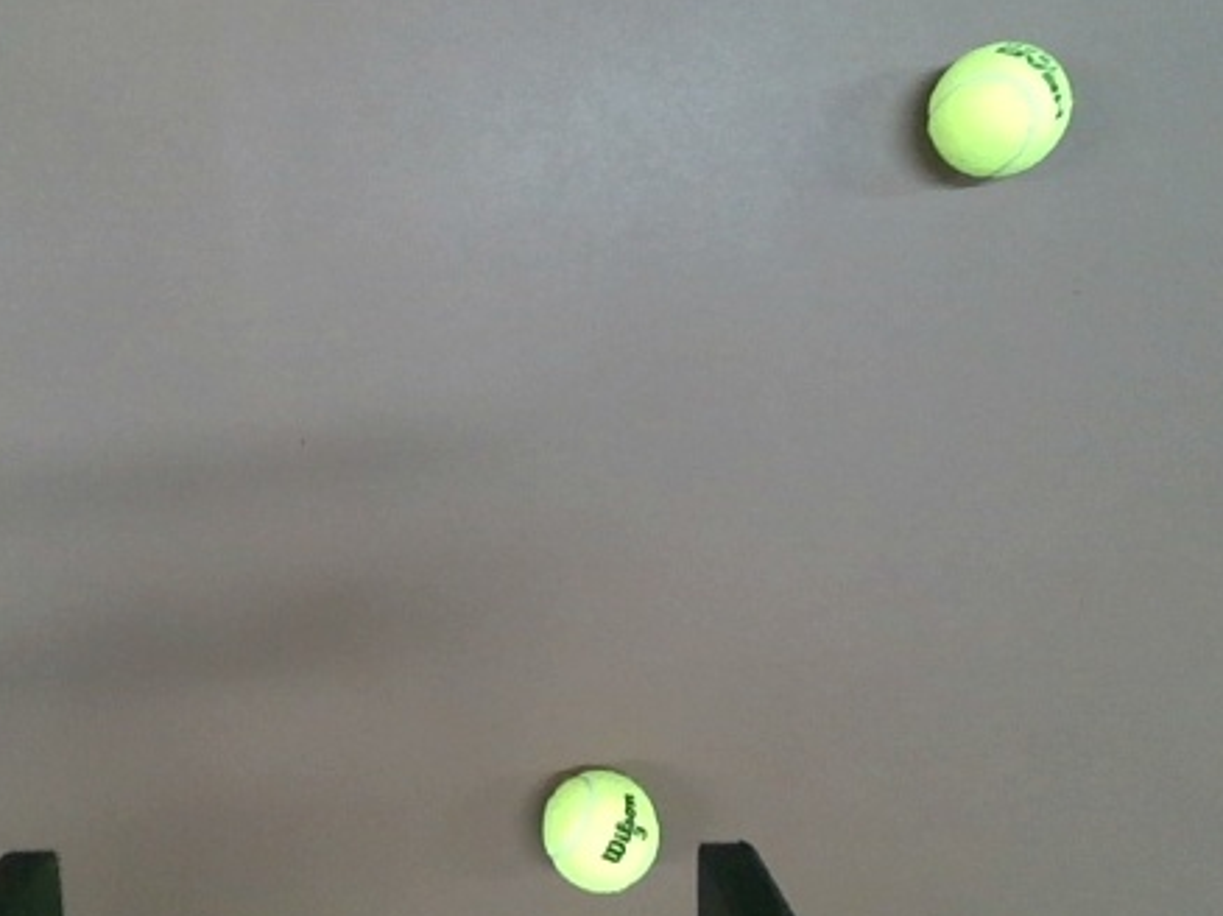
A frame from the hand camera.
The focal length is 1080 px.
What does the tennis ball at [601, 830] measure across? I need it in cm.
7cm
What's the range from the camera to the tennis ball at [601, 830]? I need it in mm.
621mm
